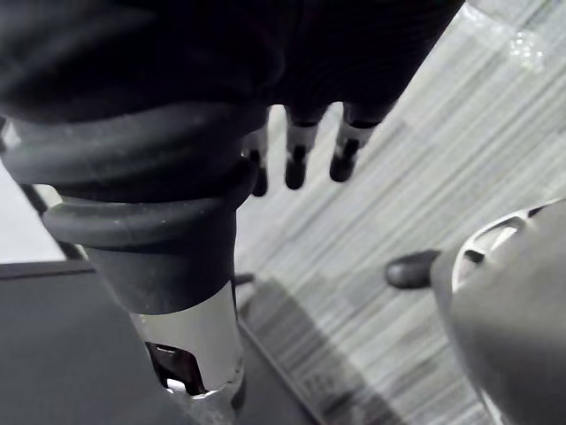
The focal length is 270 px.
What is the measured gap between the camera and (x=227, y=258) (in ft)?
0.257

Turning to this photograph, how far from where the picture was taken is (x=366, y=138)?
0.128 meters

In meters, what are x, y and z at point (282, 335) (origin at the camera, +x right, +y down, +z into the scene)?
(0.015, 0.263, 0.627)

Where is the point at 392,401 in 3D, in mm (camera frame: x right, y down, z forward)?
(232, 357, 535)

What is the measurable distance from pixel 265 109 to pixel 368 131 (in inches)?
2.65

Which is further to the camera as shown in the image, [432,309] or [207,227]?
[432,309]

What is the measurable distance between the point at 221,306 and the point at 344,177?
0.361 ft

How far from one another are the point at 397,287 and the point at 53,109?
581 millimetres

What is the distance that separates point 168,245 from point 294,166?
0.395 ft

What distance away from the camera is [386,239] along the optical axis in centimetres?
54.2

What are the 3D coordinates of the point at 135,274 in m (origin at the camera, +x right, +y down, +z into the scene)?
(-0.033, 0.012, 0.064)

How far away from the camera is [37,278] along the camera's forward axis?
0.250m

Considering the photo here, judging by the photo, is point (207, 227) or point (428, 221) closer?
point (207, 227)

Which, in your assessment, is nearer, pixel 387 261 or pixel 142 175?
pixel 142 175

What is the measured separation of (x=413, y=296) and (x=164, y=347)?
54.8cm

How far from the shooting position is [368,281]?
1.818 ft

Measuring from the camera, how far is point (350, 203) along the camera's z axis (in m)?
0.571

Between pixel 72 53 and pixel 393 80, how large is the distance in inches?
3.08

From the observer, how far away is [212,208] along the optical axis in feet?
0.206

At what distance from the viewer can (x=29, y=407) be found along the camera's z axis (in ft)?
0.571

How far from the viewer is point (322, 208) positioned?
0.595m
